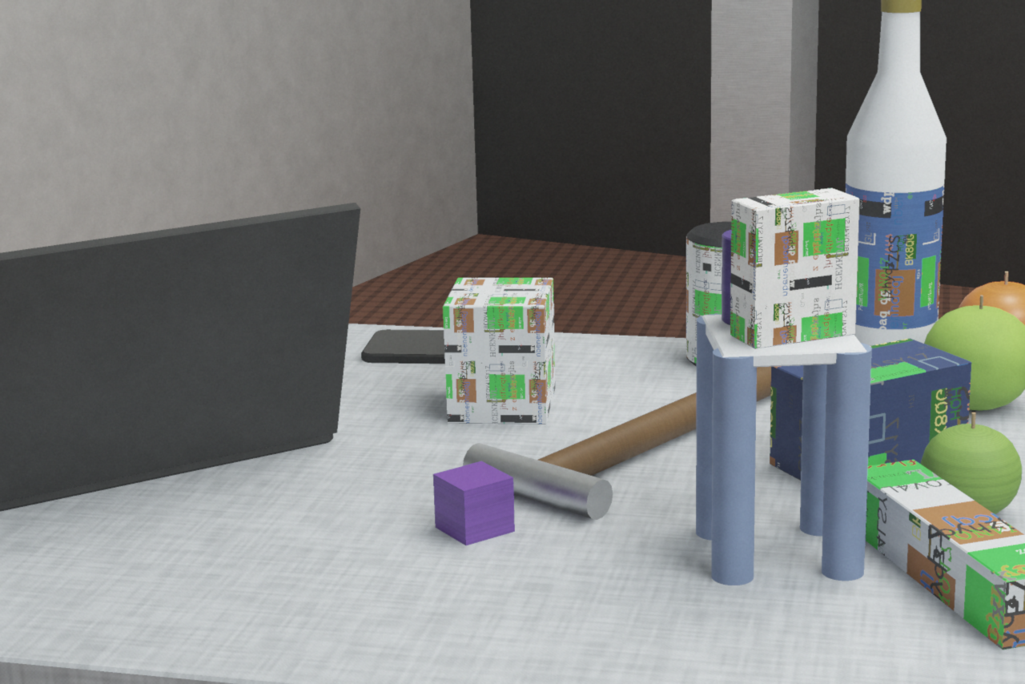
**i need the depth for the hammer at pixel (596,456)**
The hammer at pixel (596,456) sits about 1210 millimetres away.

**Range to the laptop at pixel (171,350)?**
About 1186 millimetres from the camera.

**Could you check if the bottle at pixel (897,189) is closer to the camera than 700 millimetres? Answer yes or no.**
no

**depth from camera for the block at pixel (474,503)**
Around 1112 millimetres.

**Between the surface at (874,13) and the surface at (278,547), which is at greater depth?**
The surface at (874,13) is farther.

